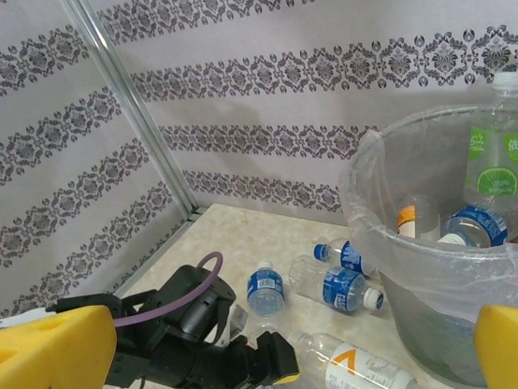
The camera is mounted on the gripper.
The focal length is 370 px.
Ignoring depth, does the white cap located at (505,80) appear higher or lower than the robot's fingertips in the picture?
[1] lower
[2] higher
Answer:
2
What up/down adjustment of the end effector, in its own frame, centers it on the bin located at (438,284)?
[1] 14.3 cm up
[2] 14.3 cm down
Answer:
2
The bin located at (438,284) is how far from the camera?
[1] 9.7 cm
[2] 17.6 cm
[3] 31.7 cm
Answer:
3
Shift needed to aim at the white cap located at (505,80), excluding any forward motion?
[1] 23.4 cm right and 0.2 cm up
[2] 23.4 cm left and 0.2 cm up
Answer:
1
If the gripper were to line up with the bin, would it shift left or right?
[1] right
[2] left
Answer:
1
